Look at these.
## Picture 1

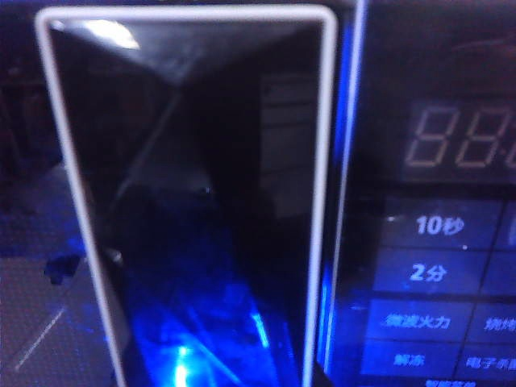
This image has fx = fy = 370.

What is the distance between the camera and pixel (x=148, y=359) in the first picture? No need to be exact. 3 inches
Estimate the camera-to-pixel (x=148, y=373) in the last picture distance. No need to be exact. 3 inches
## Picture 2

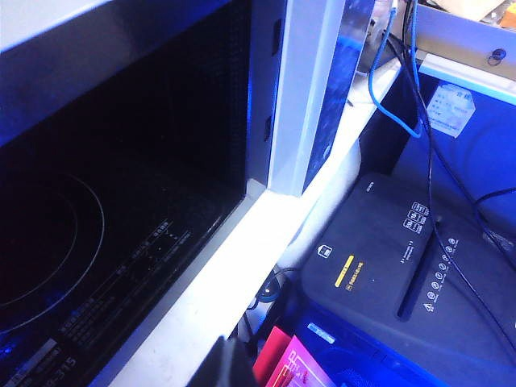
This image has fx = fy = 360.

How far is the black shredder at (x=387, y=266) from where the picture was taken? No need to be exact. 25 inches
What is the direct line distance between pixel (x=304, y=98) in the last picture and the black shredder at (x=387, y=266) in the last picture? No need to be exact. 17 inches
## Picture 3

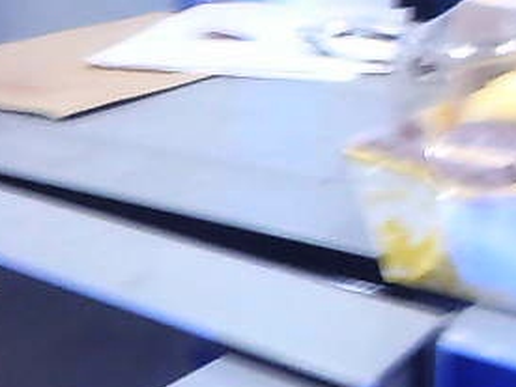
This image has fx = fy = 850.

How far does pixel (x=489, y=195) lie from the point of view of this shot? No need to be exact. 7 inches
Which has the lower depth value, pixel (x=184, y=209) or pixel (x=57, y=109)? pixel (x=184, y=209)
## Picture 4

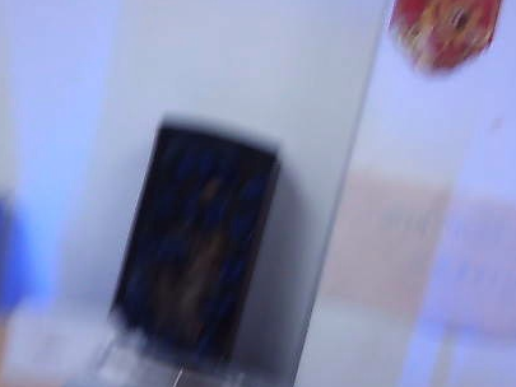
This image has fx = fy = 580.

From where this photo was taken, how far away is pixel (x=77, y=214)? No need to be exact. 44 inches
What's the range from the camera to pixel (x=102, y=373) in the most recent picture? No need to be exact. 29 inches
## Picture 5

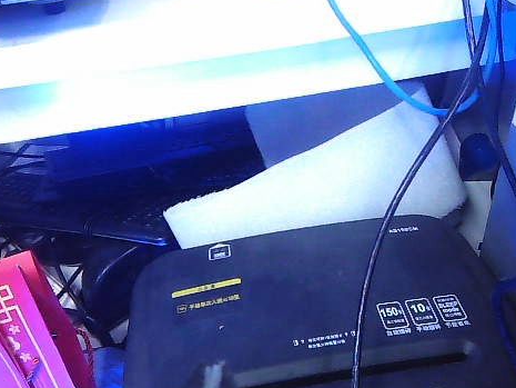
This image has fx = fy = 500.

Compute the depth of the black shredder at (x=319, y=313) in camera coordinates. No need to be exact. 17 inches
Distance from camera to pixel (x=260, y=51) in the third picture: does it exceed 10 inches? yes
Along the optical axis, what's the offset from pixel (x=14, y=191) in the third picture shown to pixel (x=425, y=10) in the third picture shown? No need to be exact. 15 inches
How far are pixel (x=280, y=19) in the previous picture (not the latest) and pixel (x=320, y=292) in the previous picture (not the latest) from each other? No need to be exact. 19 inches
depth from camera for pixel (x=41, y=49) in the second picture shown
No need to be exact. 4 inches
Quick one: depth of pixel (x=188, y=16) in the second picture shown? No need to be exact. 6 inches
